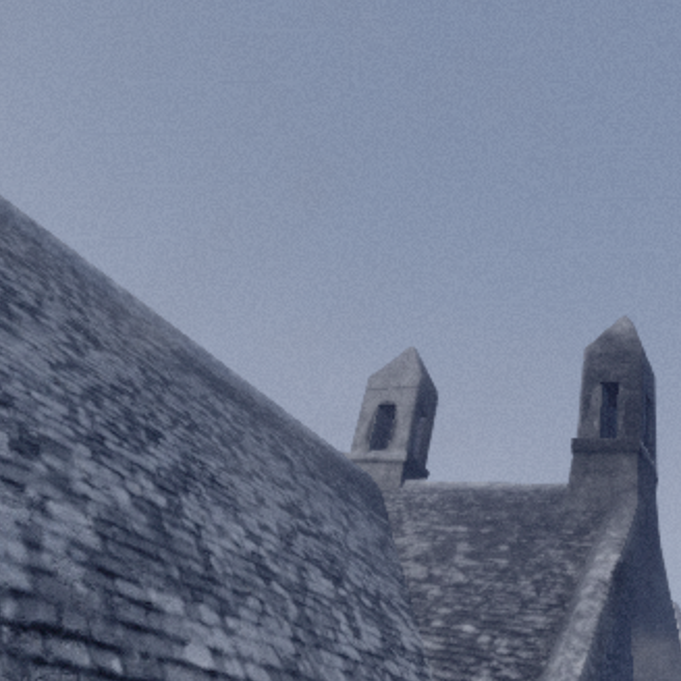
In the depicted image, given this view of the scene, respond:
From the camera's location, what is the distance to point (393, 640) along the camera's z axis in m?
8.54

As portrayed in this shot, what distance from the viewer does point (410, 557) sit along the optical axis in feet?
39.9

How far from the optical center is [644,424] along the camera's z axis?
1352cm

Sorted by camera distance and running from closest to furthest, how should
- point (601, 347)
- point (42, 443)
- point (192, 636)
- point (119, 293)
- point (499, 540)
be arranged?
point (192, 636)
point (42, 443)
point (119, 293)
point (499, 540)
point (601, 347)

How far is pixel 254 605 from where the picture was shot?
243 inches

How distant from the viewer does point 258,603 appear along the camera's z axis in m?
6.27

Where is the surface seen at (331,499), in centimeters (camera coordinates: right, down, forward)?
(-14, 278, 1145)

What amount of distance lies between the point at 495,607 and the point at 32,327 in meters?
7.59

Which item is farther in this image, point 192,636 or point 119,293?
point 119,293

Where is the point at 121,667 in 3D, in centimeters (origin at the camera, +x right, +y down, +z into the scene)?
(-135, 203, 412)

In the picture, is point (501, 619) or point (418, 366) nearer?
point (501, 619)

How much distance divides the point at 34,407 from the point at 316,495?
5.99 meters

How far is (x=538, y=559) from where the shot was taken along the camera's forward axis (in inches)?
438

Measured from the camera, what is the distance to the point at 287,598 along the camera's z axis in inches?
270

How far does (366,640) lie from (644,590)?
662 centimetres

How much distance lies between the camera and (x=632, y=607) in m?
10.6

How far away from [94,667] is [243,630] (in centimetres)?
192

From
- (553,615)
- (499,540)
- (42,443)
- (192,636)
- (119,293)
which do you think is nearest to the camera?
(192,636)

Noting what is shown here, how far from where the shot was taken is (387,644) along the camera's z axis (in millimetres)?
8236

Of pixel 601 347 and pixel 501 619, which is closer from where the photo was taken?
pixel 501 619

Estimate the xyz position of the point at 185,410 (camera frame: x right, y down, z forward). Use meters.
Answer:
(-2.05, 0.96, 8.96)

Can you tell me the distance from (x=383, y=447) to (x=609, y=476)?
6.62 m

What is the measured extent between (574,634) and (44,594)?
7061 millimetres
